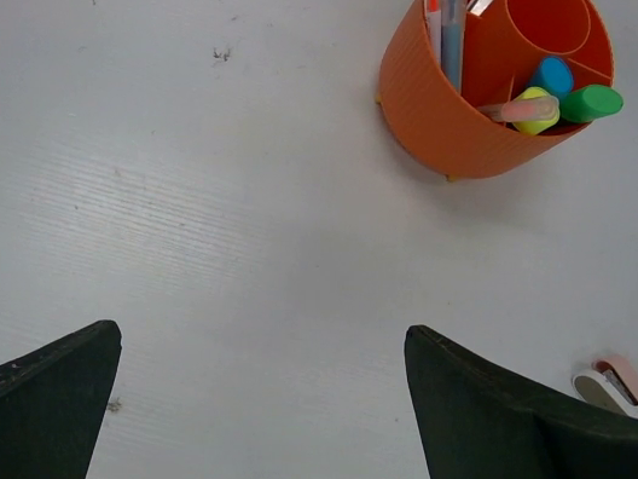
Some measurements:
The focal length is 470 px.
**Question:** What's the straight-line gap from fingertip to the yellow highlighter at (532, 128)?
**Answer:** 24.9 centimeters

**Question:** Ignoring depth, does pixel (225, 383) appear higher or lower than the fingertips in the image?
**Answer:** lower

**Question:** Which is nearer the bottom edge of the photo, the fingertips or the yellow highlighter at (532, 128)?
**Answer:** the fingertips

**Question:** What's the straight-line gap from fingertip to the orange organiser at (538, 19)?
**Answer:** 32.1 centimeters

